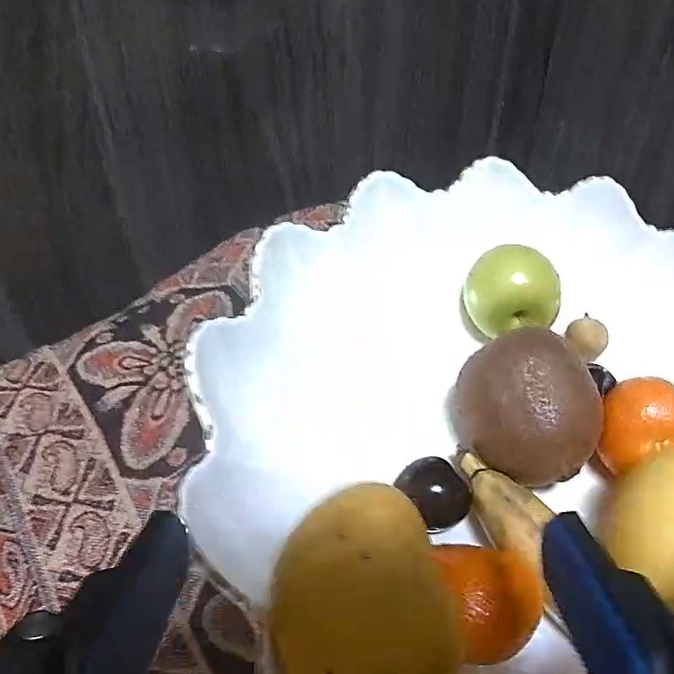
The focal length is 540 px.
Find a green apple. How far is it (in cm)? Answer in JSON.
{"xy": [511, 291], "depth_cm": 23.4}
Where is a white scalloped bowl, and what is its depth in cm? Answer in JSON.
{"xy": [334, 343], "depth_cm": 22.7}
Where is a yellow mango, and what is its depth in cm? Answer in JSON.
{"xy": [362, 612], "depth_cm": 12.1}
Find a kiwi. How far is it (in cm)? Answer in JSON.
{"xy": [527, 419], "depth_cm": 19.0}
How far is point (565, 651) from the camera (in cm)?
17.1
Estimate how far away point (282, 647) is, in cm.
12.2
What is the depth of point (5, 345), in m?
0.29
